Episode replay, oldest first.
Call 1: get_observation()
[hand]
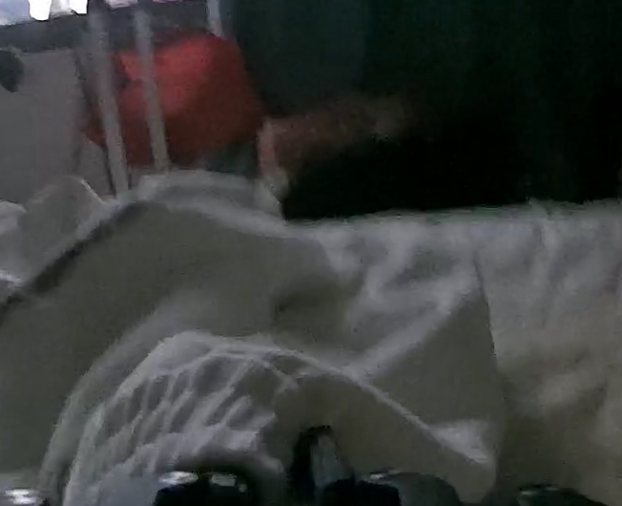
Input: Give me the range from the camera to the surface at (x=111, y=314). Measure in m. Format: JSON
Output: {"estimate_m": 0.44}
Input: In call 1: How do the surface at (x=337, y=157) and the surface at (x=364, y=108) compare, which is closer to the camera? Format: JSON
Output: {"estimate": "surface at (x=337, y=157)"}
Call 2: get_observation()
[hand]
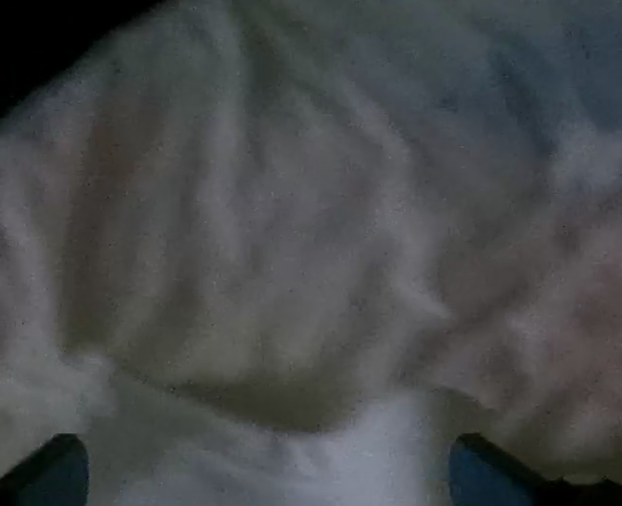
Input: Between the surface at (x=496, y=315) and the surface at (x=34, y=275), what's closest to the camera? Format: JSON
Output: {"estimate": "surface at (x=496, y=315)"}
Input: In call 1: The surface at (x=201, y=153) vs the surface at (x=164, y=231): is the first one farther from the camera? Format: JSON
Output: {"estimate": true}
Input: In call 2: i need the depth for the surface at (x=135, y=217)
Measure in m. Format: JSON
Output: {"estimate_m": 0.46}
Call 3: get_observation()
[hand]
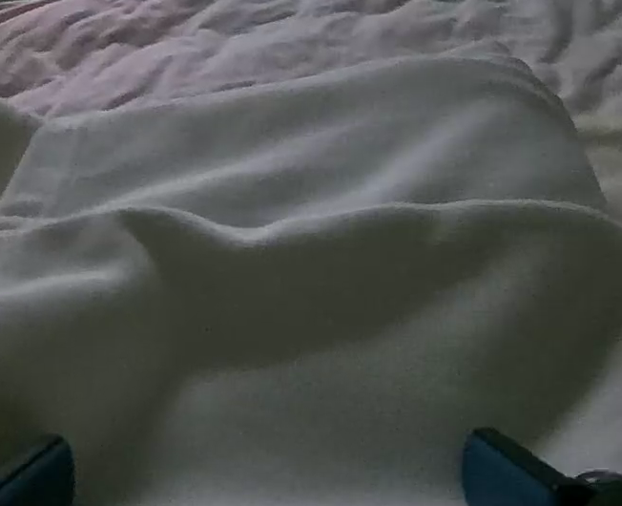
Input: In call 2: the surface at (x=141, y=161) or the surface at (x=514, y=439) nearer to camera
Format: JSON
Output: {"estimate": "surface at (x=514, y=439)"}
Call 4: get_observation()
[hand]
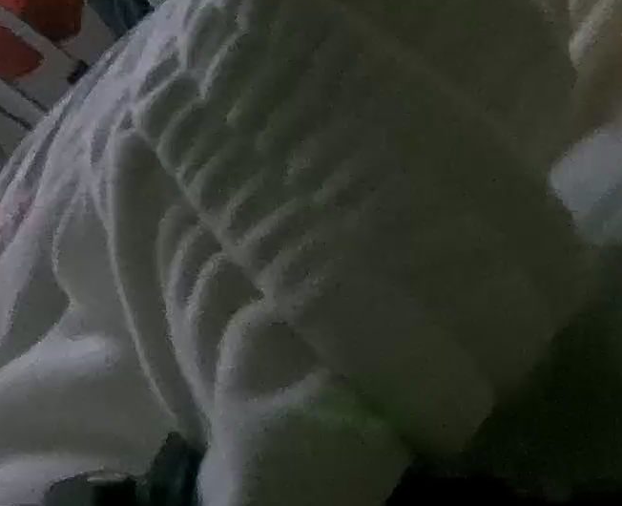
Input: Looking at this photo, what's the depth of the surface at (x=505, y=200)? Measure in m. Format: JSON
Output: {"estimate_m": 0.09}
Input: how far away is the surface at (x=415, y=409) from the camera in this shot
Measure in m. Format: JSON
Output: {"estimate_m": 0.09}
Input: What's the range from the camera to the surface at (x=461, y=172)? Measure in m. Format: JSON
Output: {"estimate_m": 0.09}
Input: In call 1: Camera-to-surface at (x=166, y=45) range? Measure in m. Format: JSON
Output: {"estimate_m": 1.43}
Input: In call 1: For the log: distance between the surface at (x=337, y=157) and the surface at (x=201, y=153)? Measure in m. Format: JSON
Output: {"estimate_m": 0.33}
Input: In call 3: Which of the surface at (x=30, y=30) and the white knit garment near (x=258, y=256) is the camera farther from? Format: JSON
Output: {"estimate": "surface at (x=30, y=30)"}
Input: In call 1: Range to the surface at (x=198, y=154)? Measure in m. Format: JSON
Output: {"estimate_m": 1.50}
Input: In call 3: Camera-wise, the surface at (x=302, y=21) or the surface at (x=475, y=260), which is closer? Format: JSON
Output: {"estimate": "surface at (x=475, y=260)"}
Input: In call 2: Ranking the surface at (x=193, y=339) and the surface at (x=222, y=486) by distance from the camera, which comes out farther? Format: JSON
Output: {"estimate": "surface at (x=193, y=339)"}
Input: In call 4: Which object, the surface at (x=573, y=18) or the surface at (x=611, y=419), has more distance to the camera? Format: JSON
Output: {"estimate": "surface at (x=573, y=18)"}
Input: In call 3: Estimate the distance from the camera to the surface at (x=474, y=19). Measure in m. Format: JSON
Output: {"estimate_m": 0.48}
